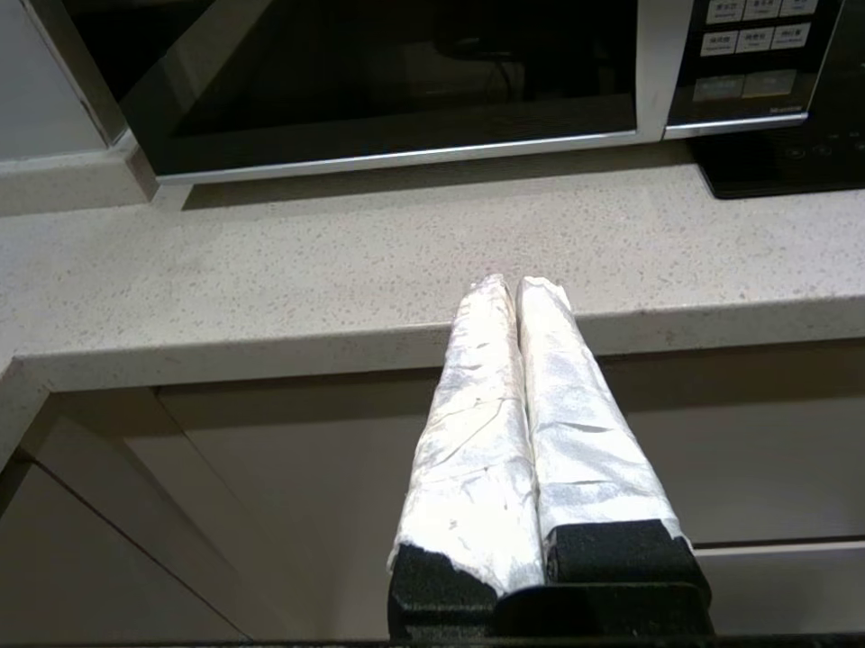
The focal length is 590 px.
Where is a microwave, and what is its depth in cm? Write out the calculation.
Pixel: (272, 88)
Edge pixels: (111, 91), (813, 91)
Span in the image = 813 - 111 = 702 px
Physical span ≈ 49.0 cm
Depth = focal length · physical span / span in the image = 590 · 49.0 / 702 = 41.2 cm
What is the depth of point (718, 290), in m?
0.357
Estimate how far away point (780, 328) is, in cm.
35.8
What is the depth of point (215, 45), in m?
0.393
